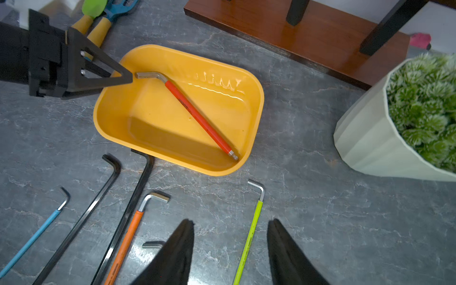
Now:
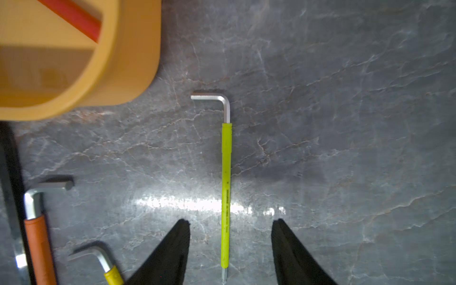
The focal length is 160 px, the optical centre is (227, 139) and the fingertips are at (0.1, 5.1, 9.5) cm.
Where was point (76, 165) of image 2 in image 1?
[175, 191]
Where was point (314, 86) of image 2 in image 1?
[305, 199]
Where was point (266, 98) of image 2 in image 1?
[282, 196]
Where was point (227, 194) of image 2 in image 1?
[250, 240]
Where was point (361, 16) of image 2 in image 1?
[330, 177]
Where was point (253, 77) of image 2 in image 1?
[278, 184]
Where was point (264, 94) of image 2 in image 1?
[281, 194]
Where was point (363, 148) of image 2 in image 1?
[326, 243]
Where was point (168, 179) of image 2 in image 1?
[220, 219]
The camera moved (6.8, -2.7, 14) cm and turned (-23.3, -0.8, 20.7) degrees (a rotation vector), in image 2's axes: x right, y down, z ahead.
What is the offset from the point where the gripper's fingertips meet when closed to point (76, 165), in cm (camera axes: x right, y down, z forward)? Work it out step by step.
Match in image 1: (175, 191)
Lens distortion: small
Corrected for the turn = (175, 191) rotated by (23.3, 0.8, -20.7) degrees = (190, 139)
Parallax in x = 190 − 76 = 114 px
Pixels from centre = 190 − 227 = -37 px
Depth = (focal length × move right − pixels from centre × move ahead) ÷ parallax = (160 × 6.8 − (-37) × 14) ÷ 114 = (1088 − (-518)) ÷ 114 = 1606 ÷ 114 = 14.1 cm
Right of the camera ≈ -13.4 cm
Down from the camera ≈ 2.1 cm
From the fingertips = (right, down, depth) − fingertips = (-13.4, 2.1, 14.1) − (0.1, 5.1, 9.5) = (-13.5, -3.0, 4.6) cm
Between the fingers? no
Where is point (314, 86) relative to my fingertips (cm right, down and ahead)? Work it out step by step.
Match in image 1: (305, 199)
Lens distortion: small, but non-square pixels can throw off triangulation
Estimated depth ≈ 12.9 cm
Right of the camera ≈ 7.0 cm
Down from the camera ≈ -4.0 cm
From the fingertips = (right, down, depth) − fingertips = (7.0, -4.0, 12.9) − (0.1, 5.1, 9.5) = (6.9, -9.1, 3.4) cm
Between the fingers? no
